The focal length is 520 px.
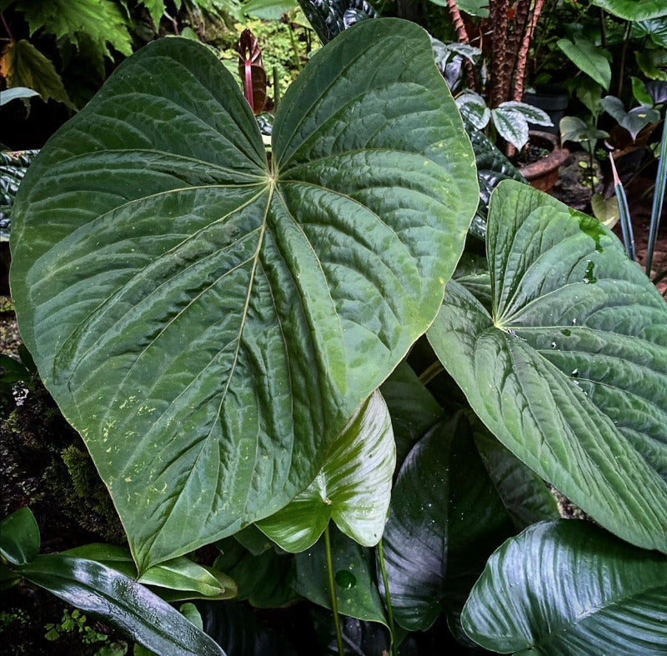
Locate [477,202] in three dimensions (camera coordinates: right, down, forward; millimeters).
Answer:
(139, -122, 504)

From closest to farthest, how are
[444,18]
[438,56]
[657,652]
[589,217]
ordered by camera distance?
[657,652] → [589,217] → [438,56] → [444,18]

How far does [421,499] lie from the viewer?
0.76m

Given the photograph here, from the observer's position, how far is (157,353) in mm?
501

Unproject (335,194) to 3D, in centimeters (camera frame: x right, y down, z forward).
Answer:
(0, -14, 57)

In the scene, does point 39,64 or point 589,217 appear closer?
point 589,217

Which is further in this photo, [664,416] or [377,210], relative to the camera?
[664,416]

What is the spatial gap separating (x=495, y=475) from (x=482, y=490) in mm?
132

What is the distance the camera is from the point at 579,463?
0.60 m

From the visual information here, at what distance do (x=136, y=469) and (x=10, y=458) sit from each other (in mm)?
681

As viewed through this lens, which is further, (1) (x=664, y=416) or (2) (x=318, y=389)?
(1) (x=664, y=416)

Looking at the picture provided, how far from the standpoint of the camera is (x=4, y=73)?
1609 millimetres

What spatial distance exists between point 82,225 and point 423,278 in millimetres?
366

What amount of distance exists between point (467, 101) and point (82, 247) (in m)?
1.23

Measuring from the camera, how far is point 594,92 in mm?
2441

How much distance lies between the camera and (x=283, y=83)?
235 centimetres

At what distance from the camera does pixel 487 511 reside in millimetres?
753

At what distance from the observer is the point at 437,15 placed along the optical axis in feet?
8.23

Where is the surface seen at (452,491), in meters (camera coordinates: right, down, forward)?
(0.17, 0.24, 0.76)

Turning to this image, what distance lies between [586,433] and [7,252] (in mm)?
1848

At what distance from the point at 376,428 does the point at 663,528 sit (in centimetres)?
37

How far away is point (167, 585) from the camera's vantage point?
0.56 meters

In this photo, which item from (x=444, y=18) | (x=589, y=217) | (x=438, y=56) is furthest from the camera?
(x=444, y=18)
